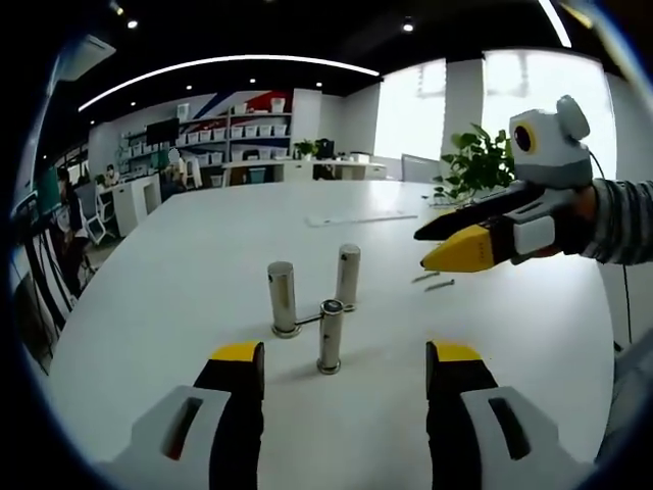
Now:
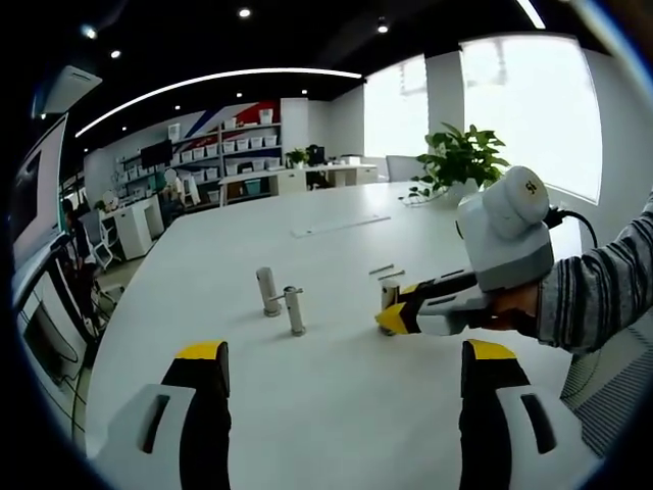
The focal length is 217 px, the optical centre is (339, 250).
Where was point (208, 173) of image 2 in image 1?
[213, 156]
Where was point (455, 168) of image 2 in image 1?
[483, 173]
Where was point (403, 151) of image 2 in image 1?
[416, 153]
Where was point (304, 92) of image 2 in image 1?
[319, 85]
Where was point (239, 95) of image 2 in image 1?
[252, 81]
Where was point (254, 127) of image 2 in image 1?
[264, 114]
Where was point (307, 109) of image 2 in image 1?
[320, 102]
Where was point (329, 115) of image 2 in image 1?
[341, 111]
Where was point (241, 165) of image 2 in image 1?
[247, 152]
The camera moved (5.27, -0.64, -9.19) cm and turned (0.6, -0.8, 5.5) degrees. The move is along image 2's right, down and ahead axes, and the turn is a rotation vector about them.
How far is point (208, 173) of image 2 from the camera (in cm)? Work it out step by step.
Match in image 1: (213, 156)
Lens distortion: too large to triangulate
Depth ≈ 412.4 cm
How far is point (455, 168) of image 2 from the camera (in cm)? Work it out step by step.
Match in image 1: (483, 173)
Lens distortion: too large to triangulate
Depth ≈ 71.7 cm
